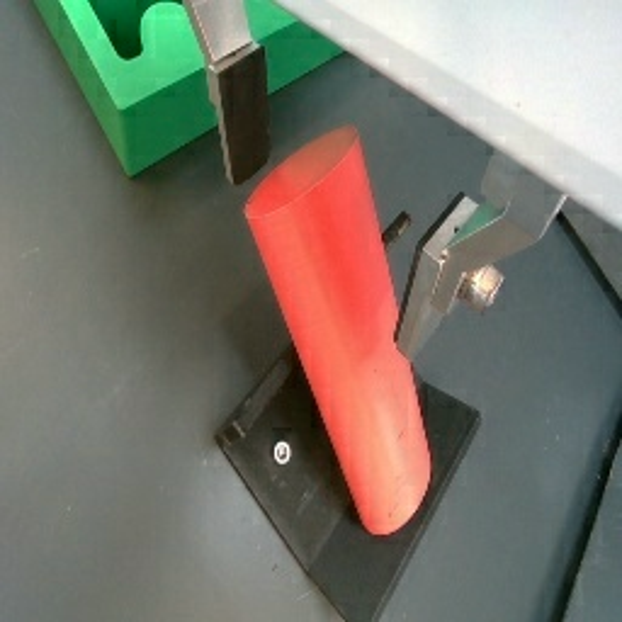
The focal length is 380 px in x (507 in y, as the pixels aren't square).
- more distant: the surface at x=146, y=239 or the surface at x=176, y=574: surface at x=146, y=239
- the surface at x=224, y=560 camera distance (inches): 8.0
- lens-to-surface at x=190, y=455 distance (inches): 8.2
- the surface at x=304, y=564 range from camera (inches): 8.2
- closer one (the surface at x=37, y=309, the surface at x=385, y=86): surface at x=37, y=309
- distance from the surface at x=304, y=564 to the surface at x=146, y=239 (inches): 6.6
